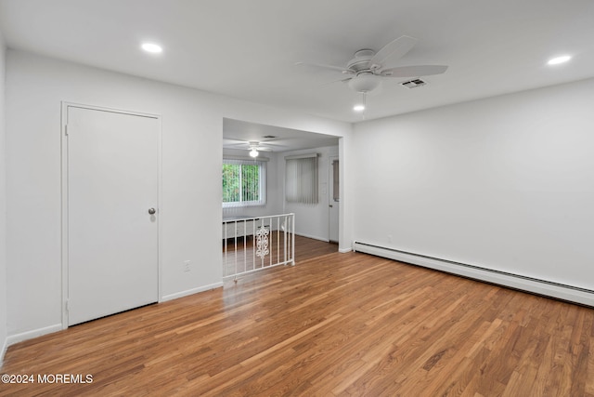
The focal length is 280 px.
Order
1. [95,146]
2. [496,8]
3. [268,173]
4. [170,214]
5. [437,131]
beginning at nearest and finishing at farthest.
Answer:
[496,8]
[95,146]
[170,214]
[437,131]
[268,173]

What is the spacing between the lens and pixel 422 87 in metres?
3.40

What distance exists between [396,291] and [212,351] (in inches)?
92.9

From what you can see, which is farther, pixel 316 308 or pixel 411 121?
pixel 411 121

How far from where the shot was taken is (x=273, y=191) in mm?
8359

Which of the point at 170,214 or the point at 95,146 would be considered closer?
the point at 95,146

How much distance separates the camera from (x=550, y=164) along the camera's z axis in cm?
338

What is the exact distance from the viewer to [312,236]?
7.31 metres

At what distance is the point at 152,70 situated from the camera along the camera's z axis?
286cm

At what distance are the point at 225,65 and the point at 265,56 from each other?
47cm

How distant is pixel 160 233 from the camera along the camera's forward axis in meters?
3.20

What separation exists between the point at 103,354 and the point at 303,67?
3.08 metres

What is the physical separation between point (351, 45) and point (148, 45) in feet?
5.60

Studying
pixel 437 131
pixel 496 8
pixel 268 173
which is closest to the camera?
pixel 496 8

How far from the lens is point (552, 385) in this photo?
6.32 ft

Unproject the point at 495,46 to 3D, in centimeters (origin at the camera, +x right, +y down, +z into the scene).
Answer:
(168, -129, 236)

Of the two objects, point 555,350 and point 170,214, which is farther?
point 170,214

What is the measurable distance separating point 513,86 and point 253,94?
3191 millimetres

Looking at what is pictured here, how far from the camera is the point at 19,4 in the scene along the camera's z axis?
1.79 meters

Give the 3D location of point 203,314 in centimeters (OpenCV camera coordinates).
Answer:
(-98, 122, 293)

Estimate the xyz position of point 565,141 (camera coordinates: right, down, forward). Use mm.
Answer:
(3173, -669, 3275)

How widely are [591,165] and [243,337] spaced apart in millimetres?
4191

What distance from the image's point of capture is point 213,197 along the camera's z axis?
143 inches
